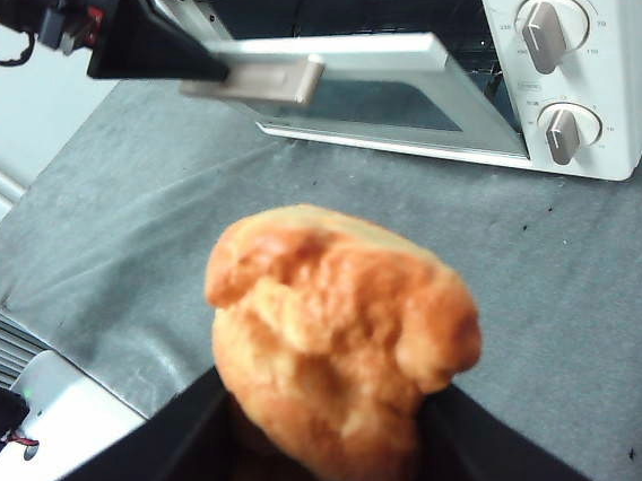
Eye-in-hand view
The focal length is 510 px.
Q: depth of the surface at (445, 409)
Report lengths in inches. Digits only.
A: 3.5
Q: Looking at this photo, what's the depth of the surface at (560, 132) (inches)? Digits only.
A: 11.8
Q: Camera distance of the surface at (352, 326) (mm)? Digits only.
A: 81
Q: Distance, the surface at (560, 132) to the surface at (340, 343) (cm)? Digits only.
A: 27.0
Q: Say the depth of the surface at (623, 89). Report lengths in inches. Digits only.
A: 10.8
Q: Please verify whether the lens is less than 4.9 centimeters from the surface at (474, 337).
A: No.
